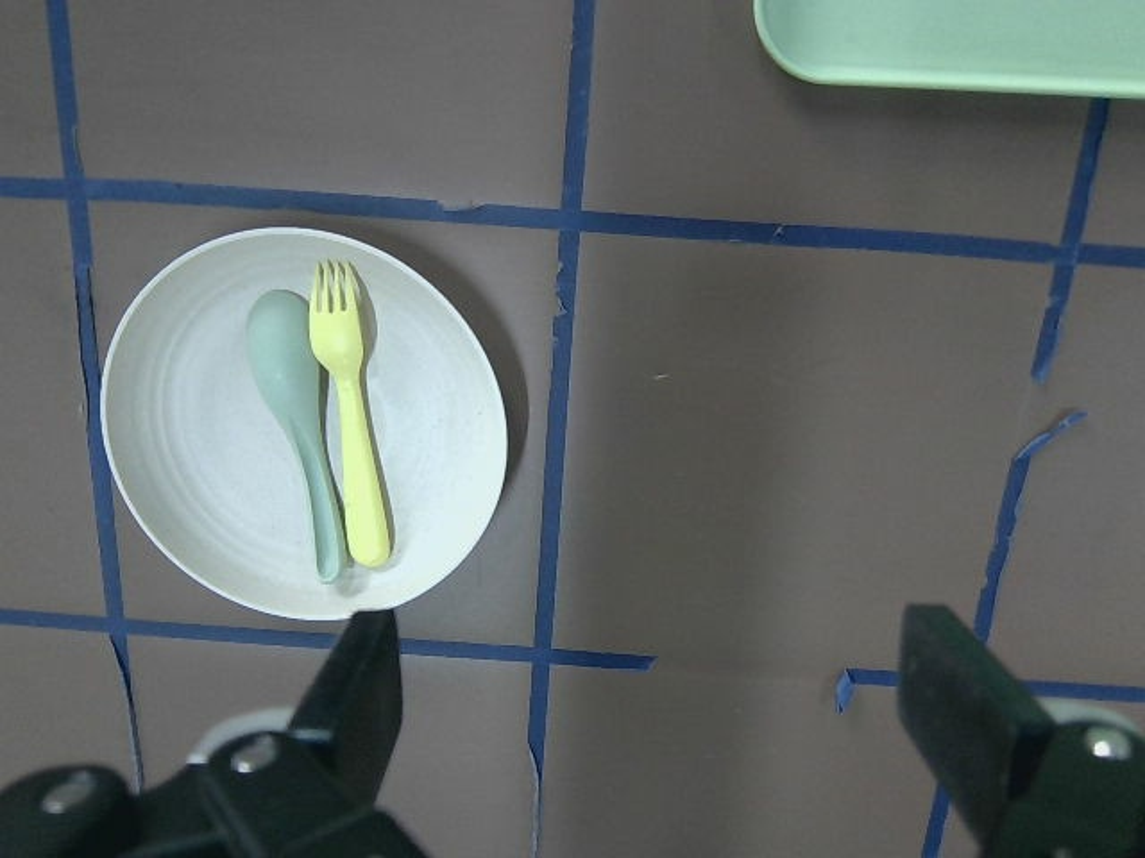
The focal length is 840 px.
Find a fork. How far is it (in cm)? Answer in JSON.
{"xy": [335, 326], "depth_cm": 39.8}
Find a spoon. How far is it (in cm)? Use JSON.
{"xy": [279, 356], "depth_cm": 40.3}
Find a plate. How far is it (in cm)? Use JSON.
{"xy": [204, 465], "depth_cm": 43.1}
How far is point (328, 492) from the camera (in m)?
0.426
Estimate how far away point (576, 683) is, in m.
0.468
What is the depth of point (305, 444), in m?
0.419
